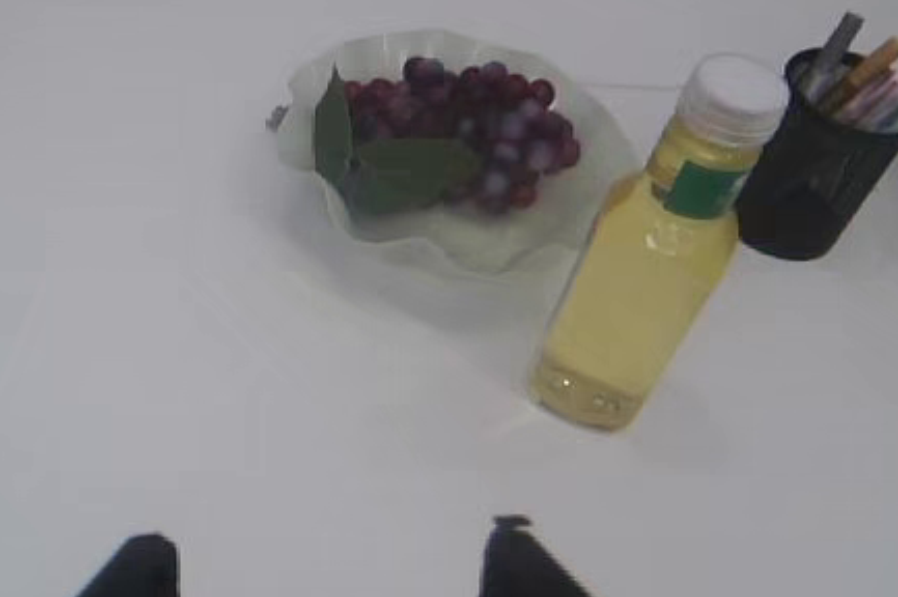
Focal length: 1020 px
> Before I do anything, I need to know how wide the bottle is.
59 mm
> Which of the bottle and the pen holder is at the front, depth-wise?
the bottle
> How far apart, point to point, are the bottle seen at [658, 251] and the pen holder seen at [820, 164]?
202 mm
